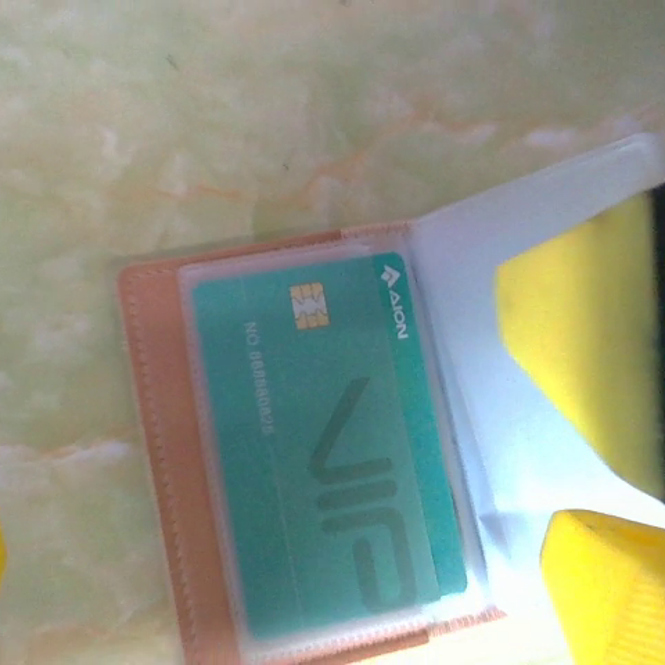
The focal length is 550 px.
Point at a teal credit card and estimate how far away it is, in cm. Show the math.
Position in the image: (337, 492)
Opposite edges: (290, 268), (360, 618)
Span in the image = √((360 - 290)² + (618 - 268)²) = 357 px
Real span ≈ 8.6 cm
Distance from the camera = focal length × real span / span in the image = 550 × 8.6 / 357 = 13.2 cm
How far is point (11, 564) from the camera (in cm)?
13.1
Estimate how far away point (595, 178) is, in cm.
15.2
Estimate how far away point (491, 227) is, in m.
0.143
